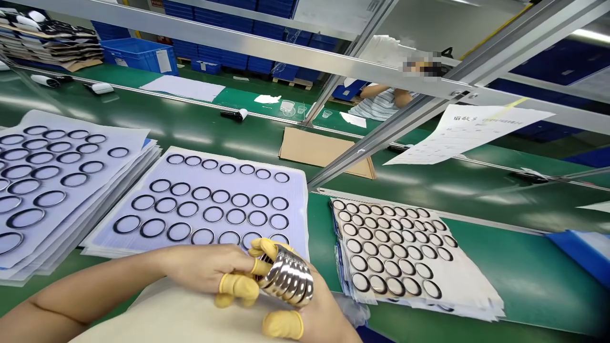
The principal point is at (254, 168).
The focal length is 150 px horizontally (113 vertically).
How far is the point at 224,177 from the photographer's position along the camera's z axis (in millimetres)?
498

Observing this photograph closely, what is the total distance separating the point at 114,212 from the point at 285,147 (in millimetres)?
748

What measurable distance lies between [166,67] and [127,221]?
6.172 feet

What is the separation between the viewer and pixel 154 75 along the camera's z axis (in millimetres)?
1503

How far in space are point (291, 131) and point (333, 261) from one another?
2.775ft

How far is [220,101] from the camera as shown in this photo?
106.6 cm

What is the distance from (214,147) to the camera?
109.3 centimetres

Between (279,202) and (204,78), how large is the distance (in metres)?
3.853

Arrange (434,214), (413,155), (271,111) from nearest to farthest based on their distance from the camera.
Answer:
(413,155) → (434,214) → (271,111)

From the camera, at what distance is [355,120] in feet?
4.089

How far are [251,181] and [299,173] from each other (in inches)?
7.53

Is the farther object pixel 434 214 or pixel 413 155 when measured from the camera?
pixel 434 214

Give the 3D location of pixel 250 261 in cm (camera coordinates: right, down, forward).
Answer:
(-0.5, 14.0, 17.0)

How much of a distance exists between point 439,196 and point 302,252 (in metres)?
1.556

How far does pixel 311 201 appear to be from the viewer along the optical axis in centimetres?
62.8

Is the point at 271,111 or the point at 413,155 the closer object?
the point at 413,155

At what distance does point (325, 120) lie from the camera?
113.8cm

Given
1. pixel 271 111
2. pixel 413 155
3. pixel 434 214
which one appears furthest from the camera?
pixel 271 111

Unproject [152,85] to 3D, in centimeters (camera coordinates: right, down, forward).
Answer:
(-71.2, -76.0, 104.1)

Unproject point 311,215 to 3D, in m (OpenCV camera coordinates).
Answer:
(0.223, 0.248, 0.595)

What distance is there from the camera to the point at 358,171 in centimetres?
83.9

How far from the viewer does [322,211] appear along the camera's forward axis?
1.994 ft
